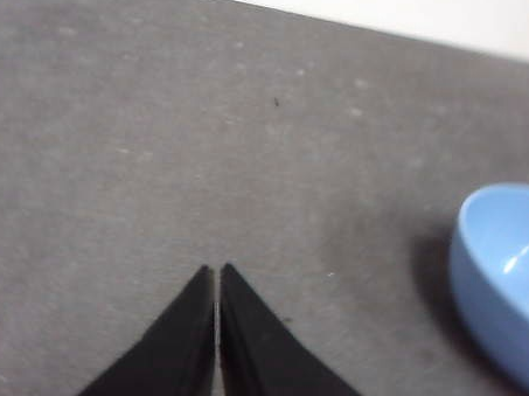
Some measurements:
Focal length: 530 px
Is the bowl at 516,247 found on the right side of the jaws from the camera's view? yes
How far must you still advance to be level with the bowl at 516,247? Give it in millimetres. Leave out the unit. 172
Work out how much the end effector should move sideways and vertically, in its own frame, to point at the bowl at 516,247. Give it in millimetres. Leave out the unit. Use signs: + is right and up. [176, -92]
